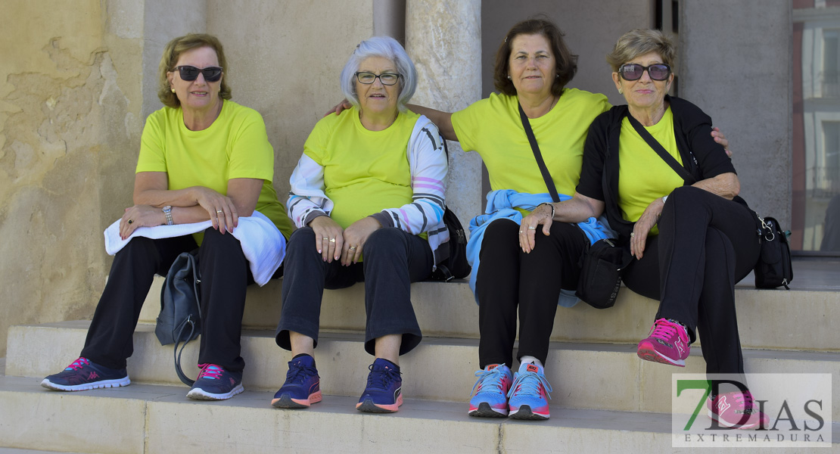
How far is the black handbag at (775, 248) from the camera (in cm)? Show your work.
Edge pixels: (772, 216), (771, 289)
True size ≈ 26.4 cm
Apparent size = sqrt((772 - 771)^2 + (289 - 216)^2) = 73 px
Focal length ≈ 780 px
Distance = focal length * true size / apparent size = 780 * 26.4 / 73 = 282.1 cm
